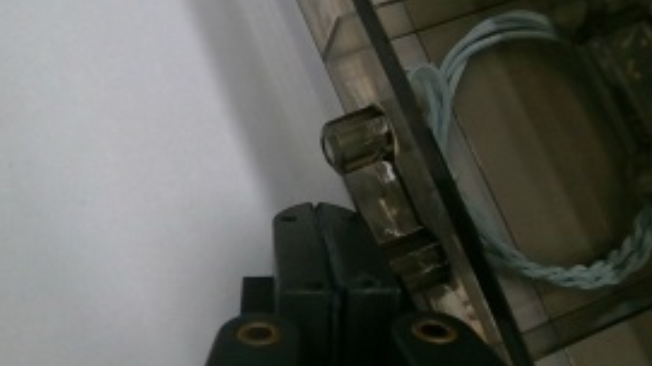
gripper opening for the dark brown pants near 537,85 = Dark brown pants not found.
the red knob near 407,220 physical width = No red knob in this image.
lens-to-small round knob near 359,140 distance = 8.5 cm.
